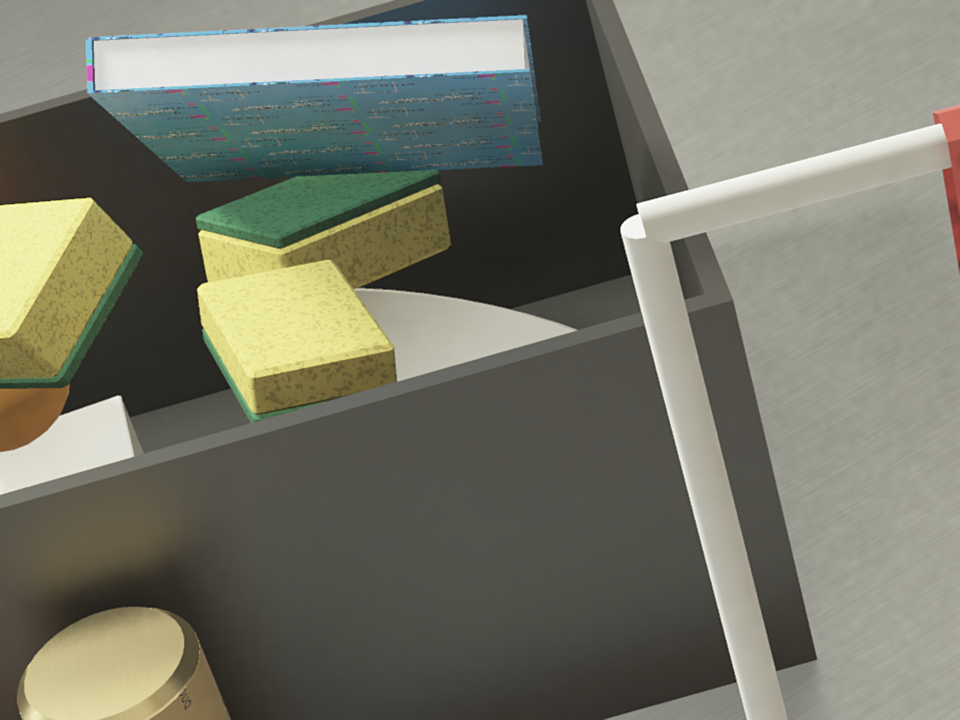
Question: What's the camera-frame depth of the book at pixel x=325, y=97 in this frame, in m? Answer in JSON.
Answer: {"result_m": 0.96}

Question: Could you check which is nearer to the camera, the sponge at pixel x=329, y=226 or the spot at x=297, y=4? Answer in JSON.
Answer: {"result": "sponge at pixel x=329, y=226"}

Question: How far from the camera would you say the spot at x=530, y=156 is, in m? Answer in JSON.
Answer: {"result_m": 1.13}

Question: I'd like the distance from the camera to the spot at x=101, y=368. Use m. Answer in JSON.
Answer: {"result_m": 1.25}

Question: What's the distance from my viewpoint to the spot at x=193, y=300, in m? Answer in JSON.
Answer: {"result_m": 1.24}

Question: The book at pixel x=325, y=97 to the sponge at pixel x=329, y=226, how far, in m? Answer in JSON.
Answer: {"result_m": 0.16}

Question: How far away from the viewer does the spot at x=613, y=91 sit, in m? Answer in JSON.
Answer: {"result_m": 1.17}

